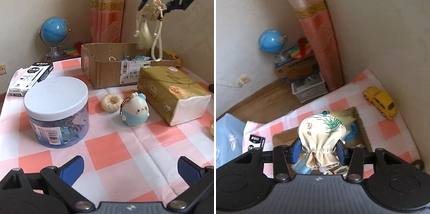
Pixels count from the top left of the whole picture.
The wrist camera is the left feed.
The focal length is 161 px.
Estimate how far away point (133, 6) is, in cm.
71.4
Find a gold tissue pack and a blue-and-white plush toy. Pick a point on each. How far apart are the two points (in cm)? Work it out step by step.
Gold tissue pack: pixel (173, 96), depth ~ 26.2 cm
Blue-and-white plush toy: pixel (135, 112), depth ~ 25.3 cm
Offset across the image ~ 6.9 cm
Depth offset = 26.2 - 25.3 = 0.9 cm
Distance = sqrt(offset across the image**2 + depth offset**2) = sqrt(6.9**2 + 0.9**2) = 7.0 cm
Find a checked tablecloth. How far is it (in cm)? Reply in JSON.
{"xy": [111, 147], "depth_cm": 23.7}
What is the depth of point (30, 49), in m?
0.979
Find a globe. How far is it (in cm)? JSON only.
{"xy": [55, 32], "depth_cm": 85.2}
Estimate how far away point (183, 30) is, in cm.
50.6
